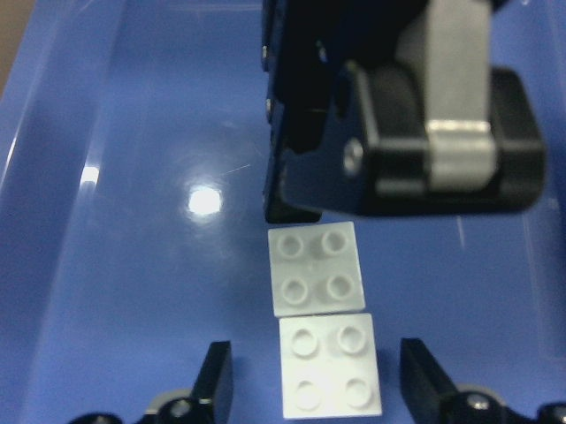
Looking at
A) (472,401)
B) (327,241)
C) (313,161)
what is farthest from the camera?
(327,241)

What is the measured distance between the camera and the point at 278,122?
0.358ft

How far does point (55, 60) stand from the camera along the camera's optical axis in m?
0.183

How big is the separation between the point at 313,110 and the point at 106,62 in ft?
0.494

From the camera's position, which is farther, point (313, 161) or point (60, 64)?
point (60, 64)

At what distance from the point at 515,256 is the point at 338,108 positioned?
130 millimetres

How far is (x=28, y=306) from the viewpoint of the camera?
6.32 inches

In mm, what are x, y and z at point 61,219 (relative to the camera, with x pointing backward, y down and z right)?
(-176, 3, -96)

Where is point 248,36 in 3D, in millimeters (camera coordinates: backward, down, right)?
(-206, -88, -18)

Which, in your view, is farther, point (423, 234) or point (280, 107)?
point (423, 234)

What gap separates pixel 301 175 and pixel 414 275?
9.1cm

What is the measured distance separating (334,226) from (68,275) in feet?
0.371

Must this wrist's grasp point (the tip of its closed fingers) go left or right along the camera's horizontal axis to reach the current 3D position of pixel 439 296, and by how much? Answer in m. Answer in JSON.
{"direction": "right", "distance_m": 0.048}

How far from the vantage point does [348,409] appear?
0.131 m

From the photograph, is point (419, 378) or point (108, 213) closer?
point (419, 378)

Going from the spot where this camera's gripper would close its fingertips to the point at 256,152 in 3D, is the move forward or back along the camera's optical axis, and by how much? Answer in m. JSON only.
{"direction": "forward", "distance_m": 0.024}

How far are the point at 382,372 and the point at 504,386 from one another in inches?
1.71

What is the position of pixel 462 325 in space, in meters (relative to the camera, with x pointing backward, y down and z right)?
(-0.155, 0.043, 0.067)

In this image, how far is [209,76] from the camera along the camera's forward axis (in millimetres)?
200

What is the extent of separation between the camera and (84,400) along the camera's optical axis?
0.156 m

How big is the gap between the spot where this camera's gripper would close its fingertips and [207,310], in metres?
0.047

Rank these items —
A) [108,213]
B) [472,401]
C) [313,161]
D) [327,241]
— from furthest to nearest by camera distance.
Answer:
1. [108,213]
2. [327,241]
3. [472,401]
4. [313,161]

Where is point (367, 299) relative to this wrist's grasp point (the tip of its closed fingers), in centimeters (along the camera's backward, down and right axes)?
(-0.1, -2.4, 2.1)

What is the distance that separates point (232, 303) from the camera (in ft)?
0.538

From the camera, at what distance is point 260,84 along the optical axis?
19.6 cm

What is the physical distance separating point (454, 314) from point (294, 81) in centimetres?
11.3

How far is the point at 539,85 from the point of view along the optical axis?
186 millimetres
